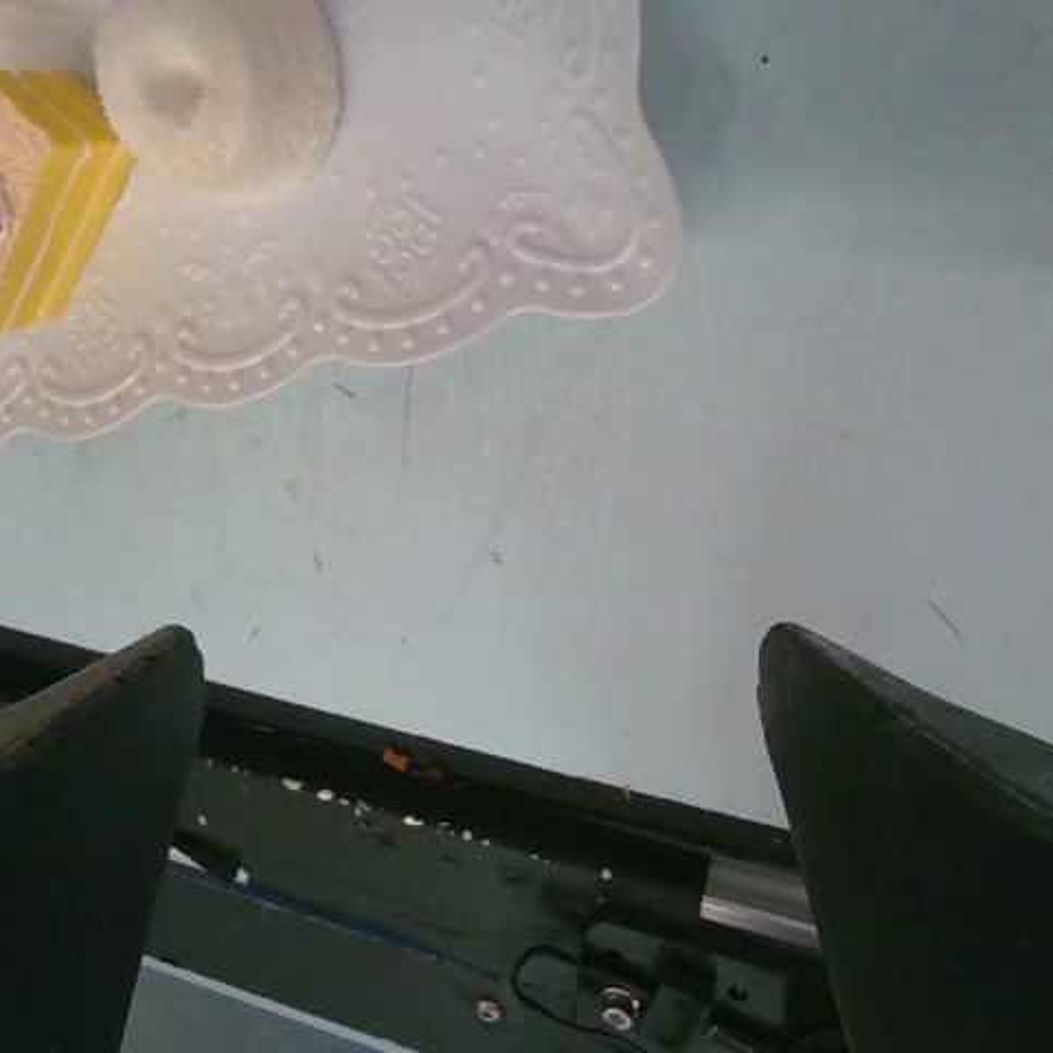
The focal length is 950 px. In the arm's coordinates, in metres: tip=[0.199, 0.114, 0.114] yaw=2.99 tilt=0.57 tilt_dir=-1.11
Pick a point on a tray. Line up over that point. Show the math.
Tray: pixel (488, 207)
Going straight down, the gripper lands at: (627, 427)
Gap right in the image ~ -0.034 m
Gap up in the image ~ 0.055 m
Image right, in the arm's axes = (cos(yaw), sin(yaw)) = (cos(2.99), sin(2.99)) = (-0.989, 0.151)
Image up, in the arm's axes = (-sin(yaw), cos(yaw)) = (-0.151, -0.989)
Move = gap right * image right + gap up * image up = -0.034 * (-0.989, 0.151) + 0.055 * (-0.151, -0.989) = (0.025, -0.060) m
Target = tip + move = (0.199, 0.114) + (0.025, -0.060) = (0.224, 0.054) m
Distance to move = sqrt(0.025**2 + (-0.060)**2) = 0.065 m
Lined up to begin with (within 0.02 m)? 0.065 >= 0.02, so no
